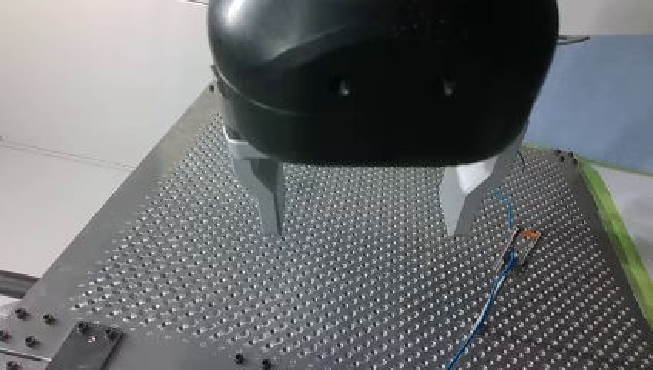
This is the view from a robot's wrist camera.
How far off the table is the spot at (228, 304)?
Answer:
Its height is 0.0 centimeters.
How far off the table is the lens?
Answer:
It's 45.4 centimeters up.
